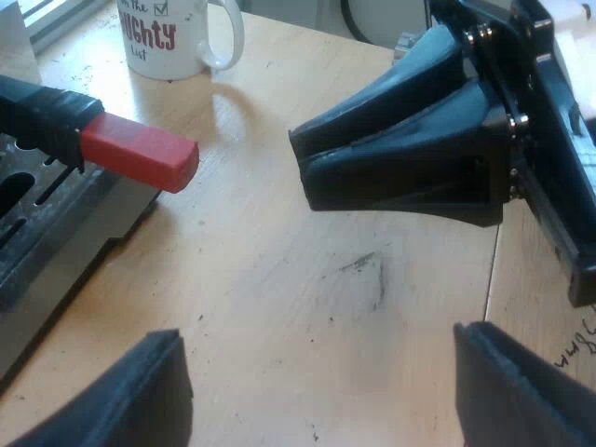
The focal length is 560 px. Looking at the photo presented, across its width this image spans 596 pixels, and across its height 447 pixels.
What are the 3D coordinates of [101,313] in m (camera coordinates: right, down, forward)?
(-0.129, 0.048, 0.360)

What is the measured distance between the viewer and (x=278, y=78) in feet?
1.842

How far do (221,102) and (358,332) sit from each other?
0.882ft

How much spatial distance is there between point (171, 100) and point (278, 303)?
0.246 m

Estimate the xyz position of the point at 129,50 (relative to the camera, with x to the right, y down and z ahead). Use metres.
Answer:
(-0.164, -0.174, 0.530)

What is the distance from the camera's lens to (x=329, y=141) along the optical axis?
0.738 ft

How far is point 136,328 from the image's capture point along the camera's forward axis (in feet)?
1.166

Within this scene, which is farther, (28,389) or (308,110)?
(308,110)

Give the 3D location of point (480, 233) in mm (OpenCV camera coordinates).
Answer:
(135, -4, 440)

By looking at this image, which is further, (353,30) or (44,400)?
(353,30)

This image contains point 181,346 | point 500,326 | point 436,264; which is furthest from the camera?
point 436,264

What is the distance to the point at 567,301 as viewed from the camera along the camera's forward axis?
1.317 feet

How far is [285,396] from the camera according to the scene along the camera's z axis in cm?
33.4

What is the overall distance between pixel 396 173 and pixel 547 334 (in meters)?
0.234

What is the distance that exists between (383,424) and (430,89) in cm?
19.8

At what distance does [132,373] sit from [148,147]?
0.532 ft

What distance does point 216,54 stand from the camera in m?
0.582

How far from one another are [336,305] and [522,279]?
14.1cm

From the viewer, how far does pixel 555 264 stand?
0.425 metres

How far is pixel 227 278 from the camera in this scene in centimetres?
38.8

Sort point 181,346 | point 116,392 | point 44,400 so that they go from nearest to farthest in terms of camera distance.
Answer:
1. point 116,392
2. point 181,346
3. point 44,400

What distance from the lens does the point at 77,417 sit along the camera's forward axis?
83 mm

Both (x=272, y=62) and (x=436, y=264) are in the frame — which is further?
(x=272, y=62)
